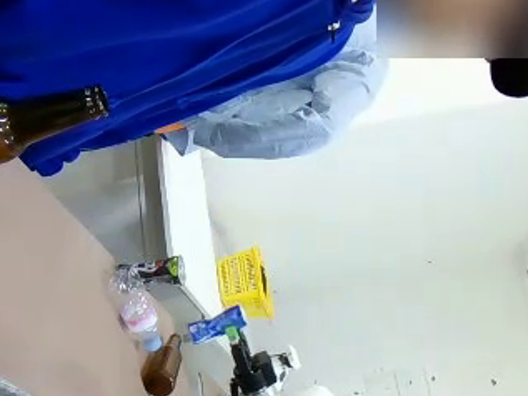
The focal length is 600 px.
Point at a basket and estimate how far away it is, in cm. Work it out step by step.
Pixel: (240, 272)
Endpoints: (235, 254), (251, 317)
Span in the image = √((251 − 235)² + (317 − 254)²) = 65 px
Physical span ≈ 27.0 cm
Depth = focal length × physical span ÷ span in the image = 600 × 27.0 ÷ 65 = 249.2 cm
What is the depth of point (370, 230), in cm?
325.1
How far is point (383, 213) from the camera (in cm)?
307.0
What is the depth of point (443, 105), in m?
2.227
